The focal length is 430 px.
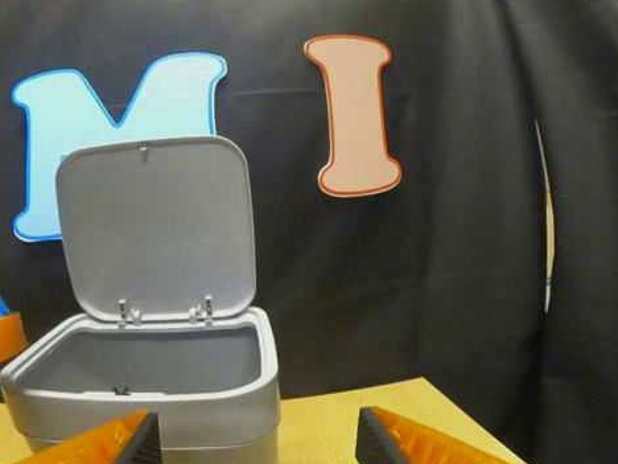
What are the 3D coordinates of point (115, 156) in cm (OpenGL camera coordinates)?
(-17.5, 8.0, -35.0)

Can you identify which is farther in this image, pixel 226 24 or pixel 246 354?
pixel 226 24

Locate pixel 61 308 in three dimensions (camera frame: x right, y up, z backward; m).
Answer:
(-0.386, -0.138, -0.568)

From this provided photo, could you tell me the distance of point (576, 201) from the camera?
61.3 centimetres

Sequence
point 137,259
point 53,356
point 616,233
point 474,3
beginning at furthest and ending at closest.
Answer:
point 474,3 → point 616,233 → point 137,259 → point 53,356

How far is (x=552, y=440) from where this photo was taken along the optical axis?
0.643 metres

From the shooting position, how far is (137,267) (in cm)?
37.9

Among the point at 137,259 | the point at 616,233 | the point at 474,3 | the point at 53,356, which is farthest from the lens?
the point at 474,3

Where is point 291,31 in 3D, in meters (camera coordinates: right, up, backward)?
(-0.020, 0.373, -0.617)

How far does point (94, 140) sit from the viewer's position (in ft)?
1.783

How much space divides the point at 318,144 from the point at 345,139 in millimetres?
46

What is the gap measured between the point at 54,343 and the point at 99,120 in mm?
394

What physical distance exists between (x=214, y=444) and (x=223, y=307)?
0.653ft

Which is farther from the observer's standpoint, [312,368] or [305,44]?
[312,368]

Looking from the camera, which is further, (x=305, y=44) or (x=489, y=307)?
(x=489, y=307)

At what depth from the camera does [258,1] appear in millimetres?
603

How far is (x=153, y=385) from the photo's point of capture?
0.389 metres

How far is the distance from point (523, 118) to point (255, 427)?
28.38 inches

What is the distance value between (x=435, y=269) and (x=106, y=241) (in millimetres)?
549

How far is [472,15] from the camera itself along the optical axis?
0.672 meters

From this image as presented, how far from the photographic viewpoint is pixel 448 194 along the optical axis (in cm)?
71.0

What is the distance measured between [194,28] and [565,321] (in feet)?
2.824

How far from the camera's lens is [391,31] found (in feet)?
2.173
